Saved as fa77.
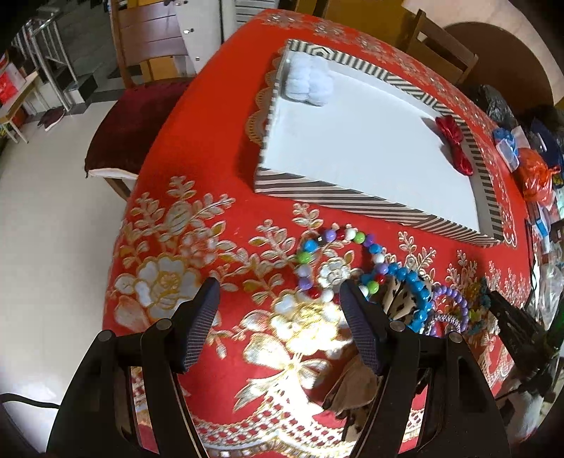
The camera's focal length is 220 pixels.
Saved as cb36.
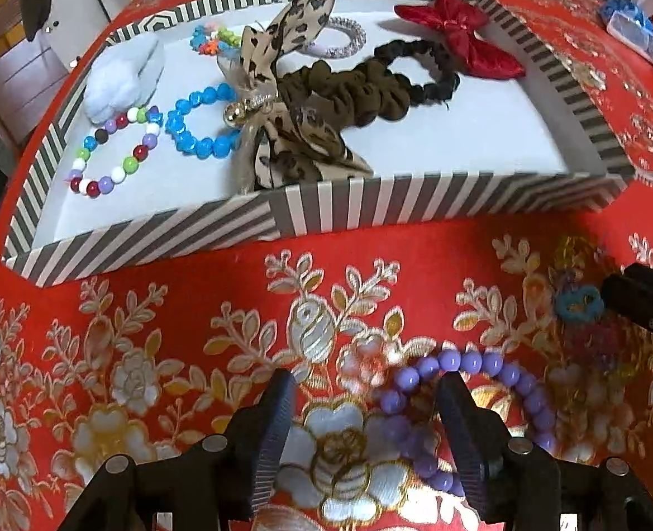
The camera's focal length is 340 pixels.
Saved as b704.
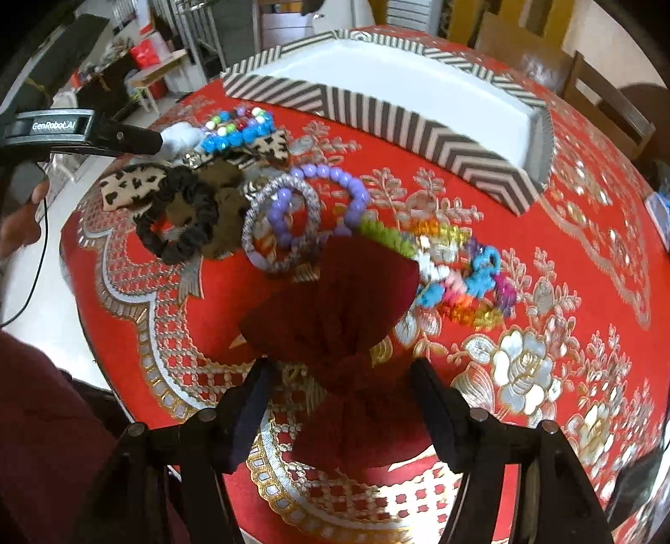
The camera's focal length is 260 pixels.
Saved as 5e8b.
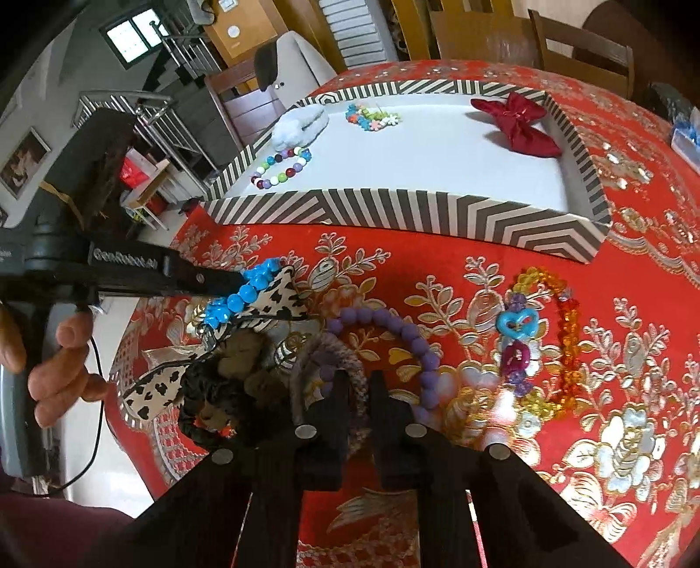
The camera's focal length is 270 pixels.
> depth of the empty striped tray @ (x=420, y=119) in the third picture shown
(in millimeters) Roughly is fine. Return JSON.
{"answer_mm": 150}
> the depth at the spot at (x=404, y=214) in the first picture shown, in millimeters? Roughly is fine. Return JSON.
{"answer_mm": 157}
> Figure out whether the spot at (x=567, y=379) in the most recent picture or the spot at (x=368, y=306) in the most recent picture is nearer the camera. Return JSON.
{"answer": "spot at (x=567, y=379) in the most recent picture"}
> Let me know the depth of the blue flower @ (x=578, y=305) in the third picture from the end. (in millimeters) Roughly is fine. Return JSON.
{"answer_mm": 125}
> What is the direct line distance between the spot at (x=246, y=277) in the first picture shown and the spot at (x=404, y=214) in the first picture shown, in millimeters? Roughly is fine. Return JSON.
{"answer_mm": 134}
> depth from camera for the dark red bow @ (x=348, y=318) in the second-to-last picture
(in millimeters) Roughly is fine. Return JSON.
{"answer_mm": 111}
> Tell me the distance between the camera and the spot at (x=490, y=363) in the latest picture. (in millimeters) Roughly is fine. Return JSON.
{"answer_mm": 119}
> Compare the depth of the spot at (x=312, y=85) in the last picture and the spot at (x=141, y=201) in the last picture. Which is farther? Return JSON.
{"answer": "spot at (x=141, y=201) in the last picture"}
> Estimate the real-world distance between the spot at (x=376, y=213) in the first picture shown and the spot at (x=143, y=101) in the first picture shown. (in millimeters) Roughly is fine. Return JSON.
{"answer_mm": 798}
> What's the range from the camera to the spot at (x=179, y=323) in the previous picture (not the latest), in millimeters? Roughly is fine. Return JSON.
{"answer_mm": 131}
